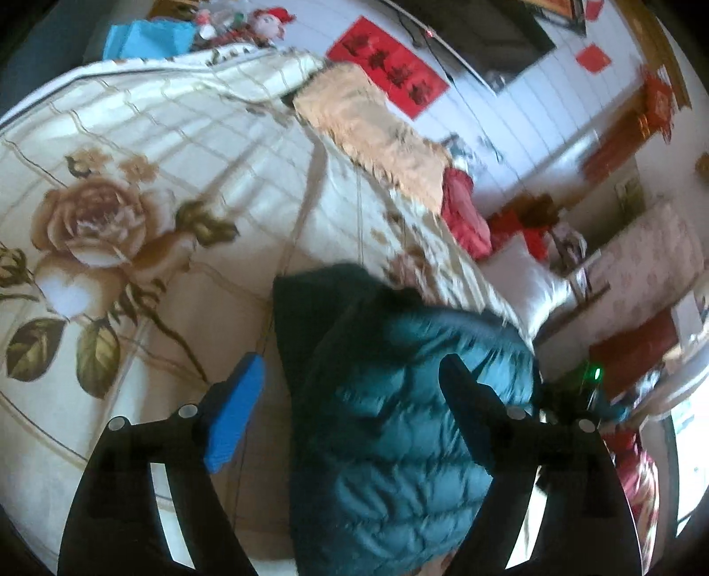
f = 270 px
[request] Answer this for the image: the spot at x=543, y=356 closer to the camera than the spot at x=163, y=216?
[reply] no
[request] Please compute the straight-line distance between the spot at x=272, y=390 and the spot at x=420, y=266.
[reply] 37.6 cm
[request] the depth at the spot at x=219, y=478?
[reply] 14.0 cm
[request] the camera and the spot at x=272, y=390 less than 12 cm apart?
[reply] no
[request] What's the distance to the spot at x=143, y=177 from the camera position?
[reply] 21.9 cm
[request] Using depth, how far is the spot at x=163, y=216 from the spot at x=219, y=478?
[reply] 24.0 cm
